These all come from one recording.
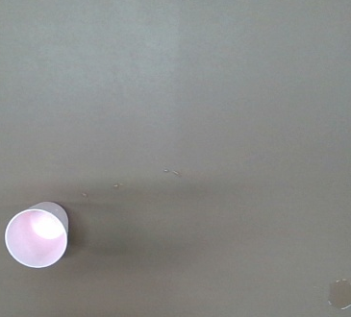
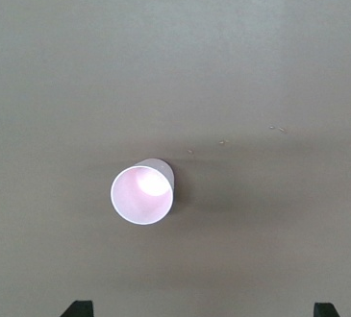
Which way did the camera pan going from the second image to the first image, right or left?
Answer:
Right
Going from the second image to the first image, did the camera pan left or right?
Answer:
Right
